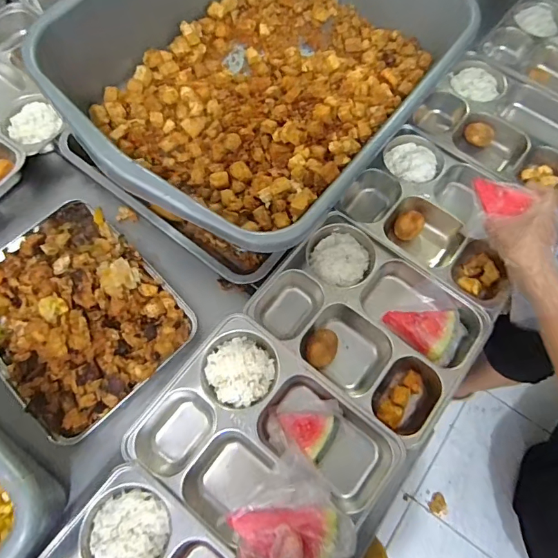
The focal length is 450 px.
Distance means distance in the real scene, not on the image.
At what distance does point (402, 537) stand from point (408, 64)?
49.76 inches

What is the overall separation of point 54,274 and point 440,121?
2.204ft

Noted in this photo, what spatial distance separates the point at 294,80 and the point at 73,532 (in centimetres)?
69.5

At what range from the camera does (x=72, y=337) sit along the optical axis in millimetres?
578

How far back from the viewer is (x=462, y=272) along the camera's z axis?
25.98 inches

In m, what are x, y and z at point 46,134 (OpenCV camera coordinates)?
(-0.372, -0.232, 0.721)

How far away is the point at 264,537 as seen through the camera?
378mm

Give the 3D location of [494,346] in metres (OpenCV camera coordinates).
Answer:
(0.513, 0.159, 1.053)

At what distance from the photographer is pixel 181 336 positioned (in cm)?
60.2

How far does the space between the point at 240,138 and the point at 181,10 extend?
0.29 meters

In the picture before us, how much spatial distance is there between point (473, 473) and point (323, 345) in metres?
1.07

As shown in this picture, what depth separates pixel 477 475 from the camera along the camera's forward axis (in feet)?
4.50

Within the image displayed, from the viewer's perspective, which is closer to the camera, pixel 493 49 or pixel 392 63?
pixel 392 63

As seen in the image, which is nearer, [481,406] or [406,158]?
[406,158]

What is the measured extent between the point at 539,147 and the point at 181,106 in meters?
0.58

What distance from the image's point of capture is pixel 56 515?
545 mm

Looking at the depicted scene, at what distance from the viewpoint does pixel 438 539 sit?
1.32m

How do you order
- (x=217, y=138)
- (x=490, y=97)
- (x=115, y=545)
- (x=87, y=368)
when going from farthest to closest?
1. (x=490, y=97)
2. (x=217, y=138)
3. (x=87, y=368)
4. (x=115, y=545)

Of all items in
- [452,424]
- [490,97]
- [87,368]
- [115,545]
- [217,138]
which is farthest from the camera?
[452,424]

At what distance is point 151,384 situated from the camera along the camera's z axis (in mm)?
625

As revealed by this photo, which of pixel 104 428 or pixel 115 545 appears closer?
pixel 115 545

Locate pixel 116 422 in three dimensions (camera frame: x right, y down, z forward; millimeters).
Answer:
(-213, 187, 606)

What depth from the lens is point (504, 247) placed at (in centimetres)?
53.8
